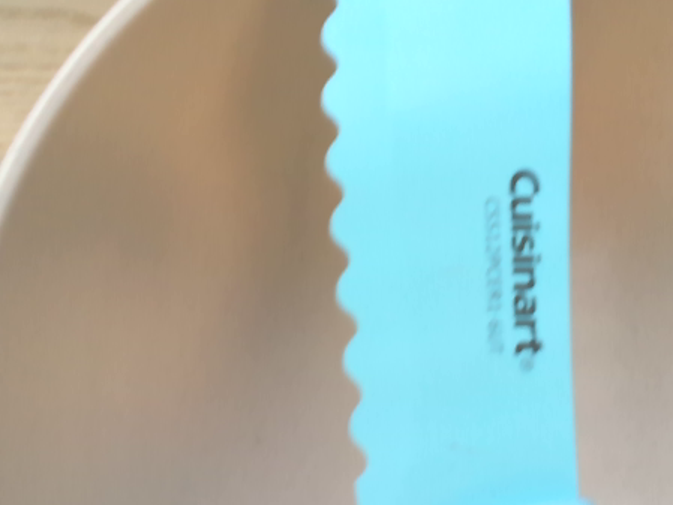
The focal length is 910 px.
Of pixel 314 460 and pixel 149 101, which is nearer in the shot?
pixel 149 101

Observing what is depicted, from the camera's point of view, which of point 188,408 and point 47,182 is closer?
point 47,182

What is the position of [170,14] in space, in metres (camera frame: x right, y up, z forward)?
(-0.028, 0.040, 0.155)

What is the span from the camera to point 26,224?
0.496 feet

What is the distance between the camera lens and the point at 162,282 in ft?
0.622

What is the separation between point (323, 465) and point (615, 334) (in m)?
0.080

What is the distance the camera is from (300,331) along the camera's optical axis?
0.719 ft

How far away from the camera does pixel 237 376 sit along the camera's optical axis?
20.9cm

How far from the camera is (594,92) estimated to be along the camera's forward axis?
0.200 meters

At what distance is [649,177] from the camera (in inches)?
8.33

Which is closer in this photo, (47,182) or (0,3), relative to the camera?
(47,182)

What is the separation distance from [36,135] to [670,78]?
5.05 inches

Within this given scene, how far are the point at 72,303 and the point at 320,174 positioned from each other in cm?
6.7

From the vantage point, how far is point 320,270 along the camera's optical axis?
0.720ft

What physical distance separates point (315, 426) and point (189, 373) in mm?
38

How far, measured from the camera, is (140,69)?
0.520ft

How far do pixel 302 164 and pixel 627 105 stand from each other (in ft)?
0.241

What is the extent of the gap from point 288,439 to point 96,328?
6.2 cm

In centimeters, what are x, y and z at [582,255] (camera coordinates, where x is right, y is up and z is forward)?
(6.2, -0.1, 22.6)

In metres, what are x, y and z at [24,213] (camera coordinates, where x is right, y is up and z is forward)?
(-0.050, 0.006, 0.150)

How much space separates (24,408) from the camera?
0.157 m
